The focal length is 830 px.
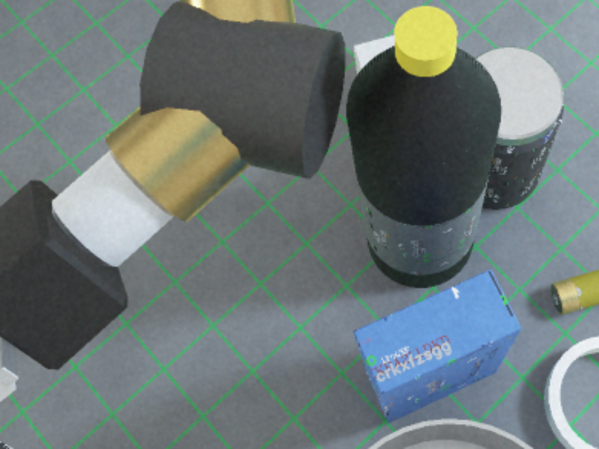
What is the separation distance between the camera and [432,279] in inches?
25.24

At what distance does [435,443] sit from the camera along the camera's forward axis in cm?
61.9

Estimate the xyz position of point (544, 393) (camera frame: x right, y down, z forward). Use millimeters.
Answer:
(188, 130, 623)

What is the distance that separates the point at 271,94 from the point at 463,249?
260 millimetres

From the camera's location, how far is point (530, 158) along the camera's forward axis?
0.58 m

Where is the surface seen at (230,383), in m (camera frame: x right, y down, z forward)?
(-0.052, 0.123, 0.659)

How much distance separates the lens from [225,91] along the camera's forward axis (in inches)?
15.70

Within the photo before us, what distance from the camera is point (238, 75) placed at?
39.7 centimetres

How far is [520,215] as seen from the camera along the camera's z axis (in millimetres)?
671

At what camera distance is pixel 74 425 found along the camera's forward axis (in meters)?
0.67

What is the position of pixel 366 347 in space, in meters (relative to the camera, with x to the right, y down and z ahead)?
(0.040, 0.072, 0.486)

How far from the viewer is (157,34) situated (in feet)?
1.34

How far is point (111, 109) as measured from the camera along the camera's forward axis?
75.2 cm
